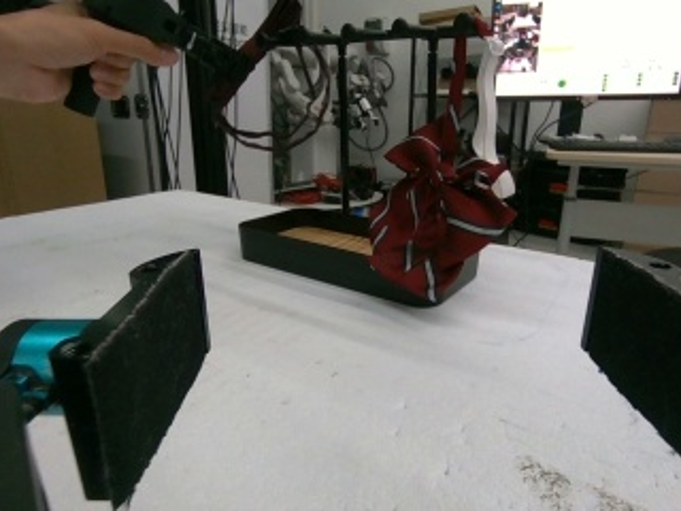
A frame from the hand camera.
1. Need depth of the white strap at (484, 96) from the camera.
Around 29.8 cm.
2. Length of the straight line joining the spot at pixel (20, 267) and the white strap at (484, 96)?
Around 39.8 cm.
3. Depth to the spot at pixel (335, 446), please.
Around 19.0 cm.
